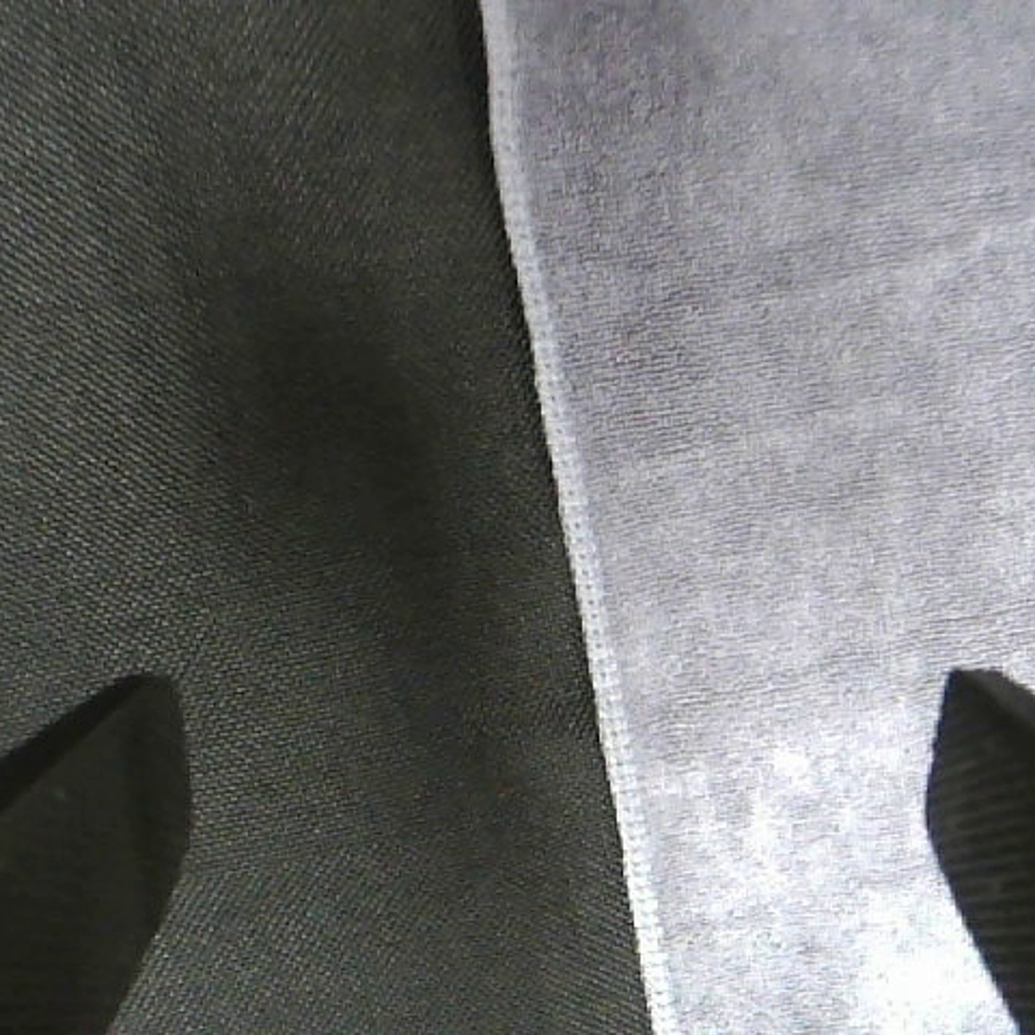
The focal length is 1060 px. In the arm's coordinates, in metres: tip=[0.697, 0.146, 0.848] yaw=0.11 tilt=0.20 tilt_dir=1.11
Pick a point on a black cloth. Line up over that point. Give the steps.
Black cloth: at (208, 425)
Spot straight below the gripper: (493, 515)
Gap right in the image ≈ -0.059 m
Gap up in the image ≈ 0.020 m
Image right, in the arm's axes = (cos(yaw), sin(yaw)) = (cos(0.11), sin(0.11)) = (0.994, 0.110)
Image up, in the arm's axes = (-sin(yaw), cos(yaw)) = (-0.110, 0.994)
Move = gap right · image right + gap up · image up = -0.059 · (0.994, 0.110) + 0.020 · (-0.110, 0.994) = (-0.061, 0.013) m
Goal = tip + move = (0.697, 0.146) + (-0.061, 0.013) = (0.636, 0.159) m
Length of the move = √((-0.061)² + 0.013²) = 0.062 m
Lined up to begin with (within 0.02 m)? 0.062 ≥ 0.02, so no
